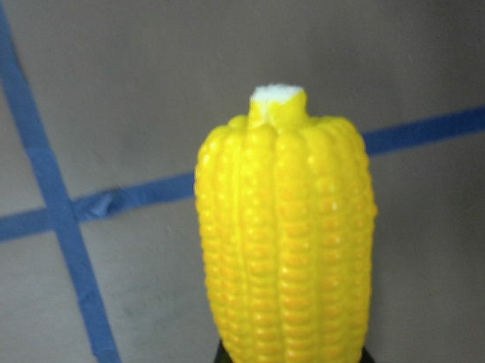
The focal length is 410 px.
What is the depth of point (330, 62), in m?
0.162
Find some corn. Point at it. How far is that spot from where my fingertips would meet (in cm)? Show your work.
Where the fingertips would meet: at (287, 346), depth ≈ 16.0 cm
Corn: at (286, 210), depth ≈ 10.0 cm
Ahead = object depth - fingertip depth = 10.0 - 16.0 = -6.0 cm
Right of the fingertips ≈ -0.5 cm
Down from the fingertips ≈ -5.5 cm
Total distance = √(ahead² + right² + down²) = √((-6.0)² + (-0.5)² + (-5.5)²) = 8.2 cm
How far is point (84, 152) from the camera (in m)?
0.163
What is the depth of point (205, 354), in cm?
18.6
